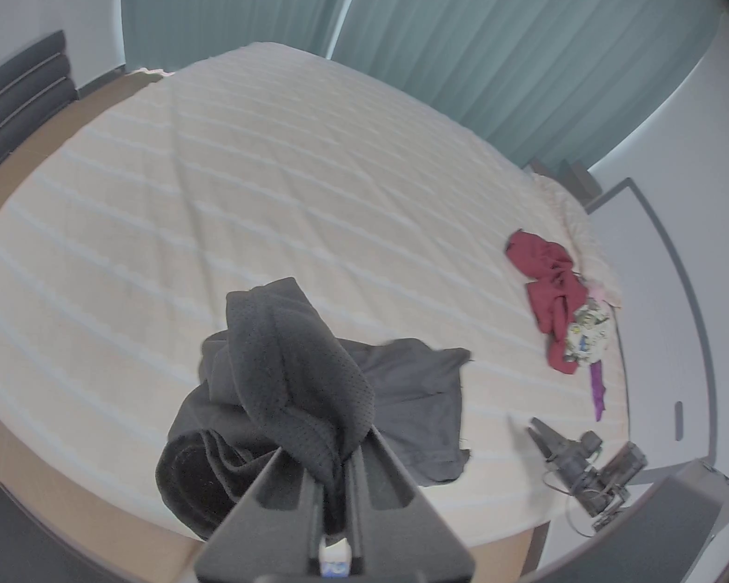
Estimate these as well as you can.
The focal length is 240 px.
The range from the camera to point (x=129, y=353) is 194 mm.
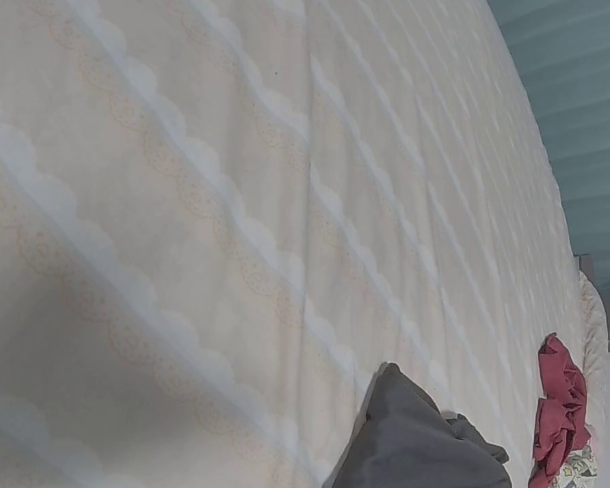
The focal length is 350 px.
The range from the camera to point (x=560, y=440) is 542 mm.
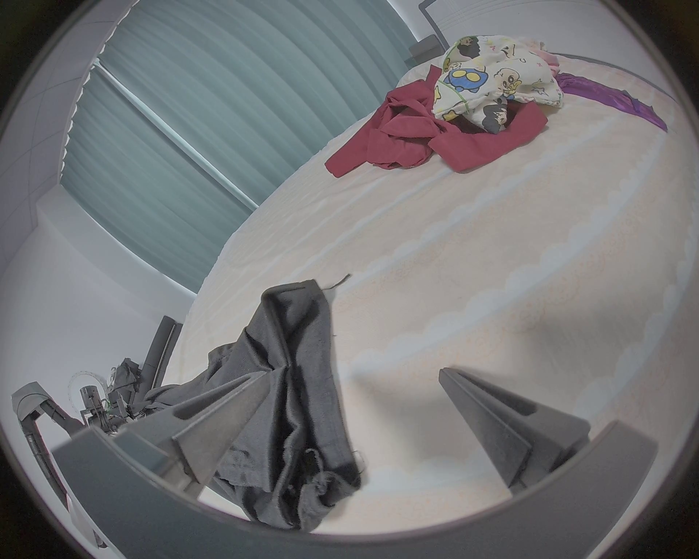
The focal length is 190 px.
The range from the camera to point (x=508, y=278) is 95 mm.
